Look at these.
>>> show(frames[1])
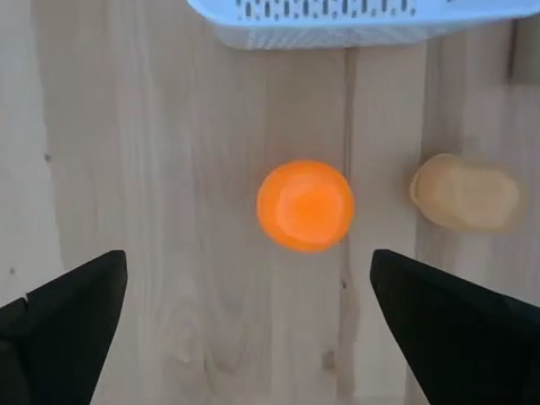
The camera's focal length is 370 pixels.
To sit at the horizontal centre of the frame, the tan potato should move left.
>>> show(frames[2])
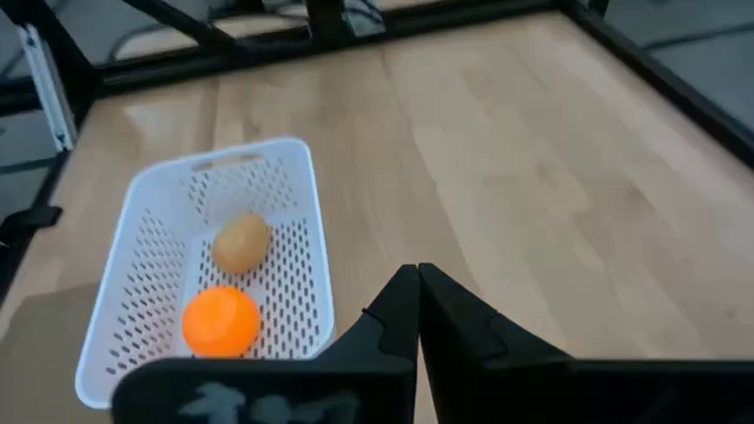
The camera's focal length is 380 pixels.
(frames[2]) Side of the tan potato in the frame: left.
